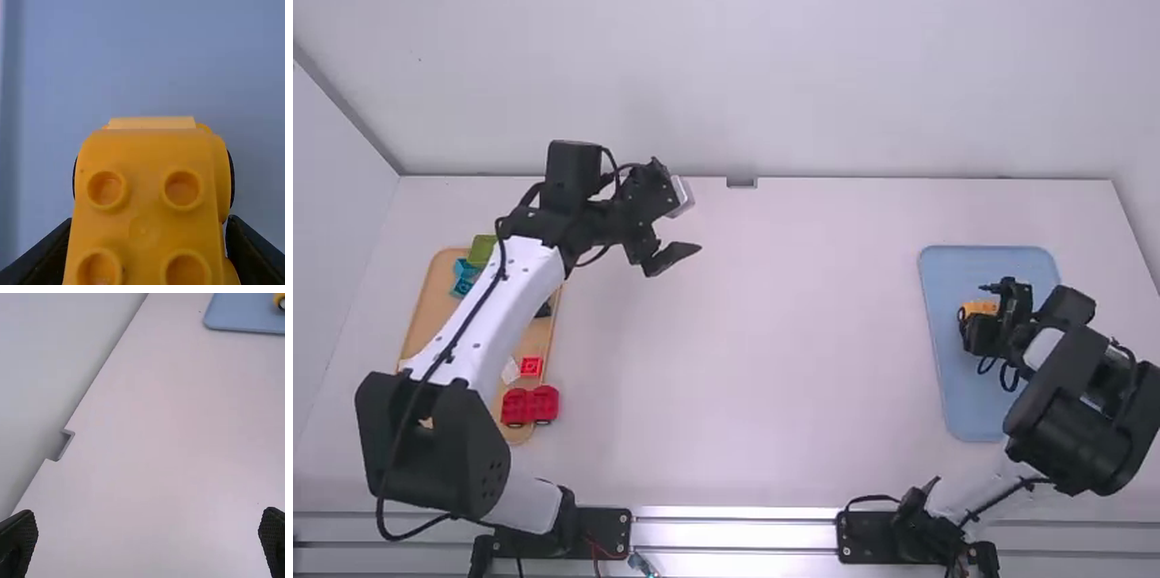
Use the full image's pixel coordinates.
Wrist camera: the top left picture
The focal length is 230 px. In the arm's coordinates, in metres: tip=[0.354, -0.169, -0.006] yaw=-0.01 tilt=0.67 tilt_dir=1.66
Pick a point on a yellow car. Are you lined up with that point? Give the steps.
Yellow car: at (149, 178)
Going straight down, the gripper lands at: (151, 230)
Gap right in the image ≈ 0.003 m
Gap up in the image ≈ 0.018 m
Image right, in the arm's axes = (cos(yaw), sin(yaw)) = (cos(-0.01), sin(-0.01)) = (1.000, -0.010)
Image up, in the arm's axes = (-sin(yaw), cos(yaw)) = (0.010, 1.000)
Move = gap right * image right + gap up * image up = 0.003 * (1.000, -0.010) + 0.018 * (0.010, 1.000) = (0.003, 0.018) m
Target = tip + move = (0.354, -0.169) + (0.003, 0.018) = (0.357, -0.151) m
Length of the move = sqrt(0.003^2 + 0.018^2) = 0.018 m
Lined up (within 0.02 m)? 0.018 < 0.02, so yes
